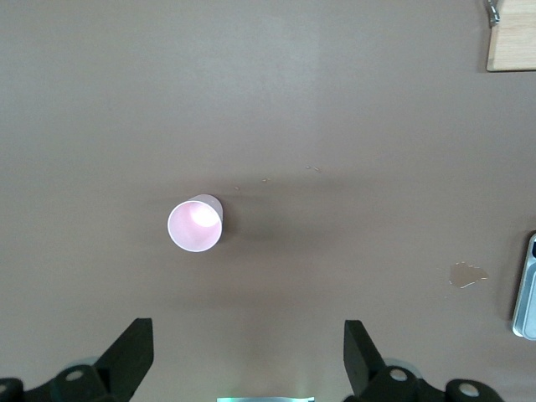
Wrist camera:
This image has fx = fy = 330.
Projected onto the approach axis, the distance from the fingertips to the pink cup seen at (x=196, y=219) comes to 37.0 cm.
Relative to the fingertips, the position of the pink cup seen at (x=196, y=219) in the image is higher.
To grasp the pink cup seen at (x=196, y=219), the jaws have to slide left.
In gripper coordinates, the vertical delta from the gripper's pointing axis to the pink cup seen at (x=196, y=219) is 0.5 cm up.
